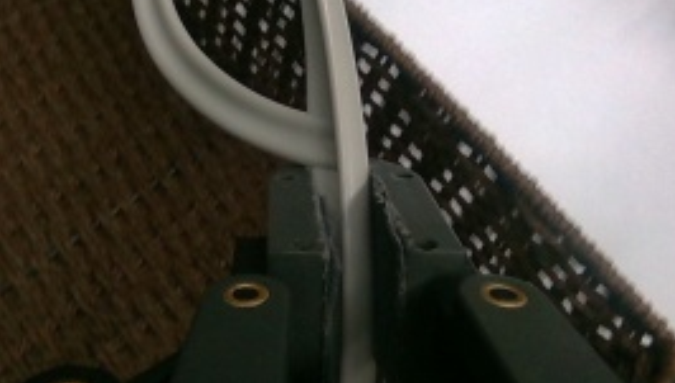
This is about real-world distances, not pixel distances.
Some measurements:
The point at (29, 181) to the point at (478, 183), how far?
20.6 centimetres
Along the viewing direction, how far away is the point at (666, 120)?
40.9 centimetres
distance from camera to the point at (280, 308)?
6.9 centimetres
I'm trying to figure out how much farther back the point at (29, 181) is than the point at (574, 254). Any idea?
7.0 centimetres
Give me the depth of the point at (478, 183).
20.0 centimetres
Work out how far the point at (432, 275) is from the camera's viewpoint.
7.8 centimetres
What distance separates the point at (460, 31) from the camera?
39.8 centimetres
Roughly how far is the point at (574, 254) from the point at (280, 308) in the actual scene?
14.3 centimetres
